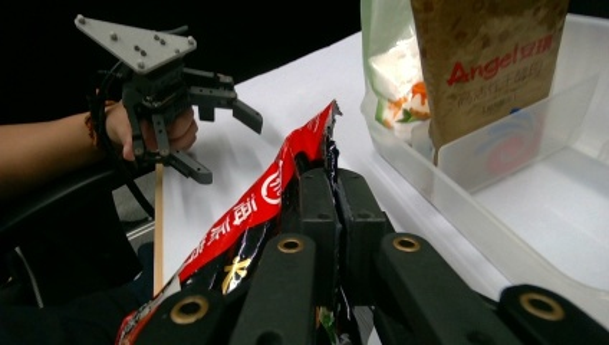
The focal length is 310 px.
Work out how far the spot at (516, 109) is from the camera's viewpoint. Approx. 206 mm
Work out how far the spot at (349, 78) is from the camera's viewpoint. Approx. 450 mm
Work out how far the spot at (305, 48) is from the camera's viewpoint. Approx. 1151 mm
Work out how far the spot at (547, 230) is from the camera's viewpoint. Approx. 206 mm
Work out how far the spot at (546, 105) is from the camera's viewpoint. Approx. 206 mm
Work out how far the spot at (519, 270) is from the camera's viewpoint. Approx. 169 mm
